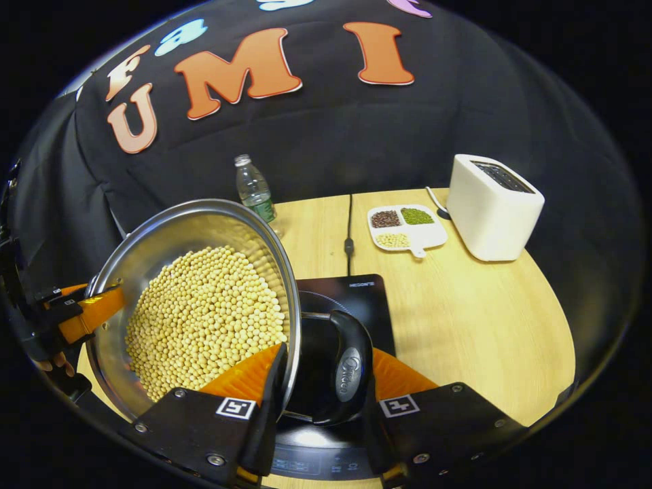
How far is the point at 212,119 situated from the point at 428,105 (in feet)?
1.918

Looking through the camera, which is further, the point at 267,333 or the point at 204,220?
the point at 204,220

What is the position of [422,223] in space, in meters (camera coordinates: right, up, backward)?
(0.197, 0.050, -0.409)

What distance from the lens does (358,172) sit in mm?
591

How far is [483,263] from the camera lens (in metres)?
0.309

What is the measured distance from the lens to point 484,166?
1.054ft

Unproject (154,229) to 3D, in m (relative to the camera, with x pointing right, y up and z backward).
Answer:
(-0.189, 0.021, -0.186)

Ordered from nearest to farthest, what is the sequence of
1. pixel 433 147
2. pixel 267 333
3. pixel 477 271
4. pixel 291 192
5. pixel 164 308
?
pixel 267 333 < pixel 164 308 < pixel 477 271 < pixel 433 147 < pixel 291 192

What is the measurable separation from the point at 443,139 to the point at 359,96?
0.858 ft

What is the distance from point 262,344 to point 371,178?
22.81 inches

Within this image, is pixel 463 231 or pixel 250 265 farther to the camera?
pixel 463 231

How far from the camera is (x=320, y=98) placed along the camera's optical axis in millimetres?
424

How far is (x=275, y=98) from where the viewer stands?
1.381 ft

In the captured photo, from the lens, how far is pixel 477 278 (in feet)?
0.950

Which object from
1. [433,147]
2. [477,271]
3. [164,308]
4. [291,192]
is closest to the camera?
[164,308]

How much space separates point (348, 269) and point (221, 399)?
0.324 meters

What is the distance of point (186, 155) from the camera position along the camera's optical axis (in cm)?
53.1

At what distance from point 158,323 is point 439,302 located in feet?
1.181

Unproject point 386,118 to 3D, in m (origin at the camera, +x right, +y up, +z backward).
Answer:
(0.159, 0.367, -0.456)

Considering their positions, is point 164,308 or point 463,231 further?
point 463,231

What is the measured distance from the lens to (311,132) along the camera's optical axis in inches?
19.78

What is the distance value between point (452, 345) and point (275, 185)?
25.08 inches

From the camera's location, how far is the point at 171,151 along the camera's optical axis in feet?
1.668
